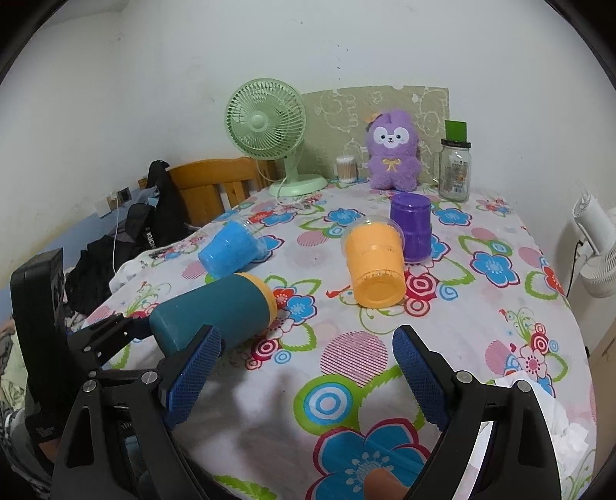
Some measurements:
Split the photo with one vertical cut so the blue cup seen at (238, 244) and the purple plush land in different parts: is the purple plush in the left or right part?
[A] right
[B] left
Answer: A
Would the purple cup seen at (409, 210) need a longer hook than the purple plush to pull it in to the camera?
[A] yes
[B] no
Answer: B
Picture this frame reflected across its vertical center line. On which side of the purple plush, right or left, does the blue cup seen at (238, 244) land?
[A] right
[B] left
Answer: A
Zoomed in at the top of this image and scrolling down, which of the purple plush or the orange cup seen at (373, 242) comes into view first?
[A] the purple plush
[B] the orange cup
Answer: A
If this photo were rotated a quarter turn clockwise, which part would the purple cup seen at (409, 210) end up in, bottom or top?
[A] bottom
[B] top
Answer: A
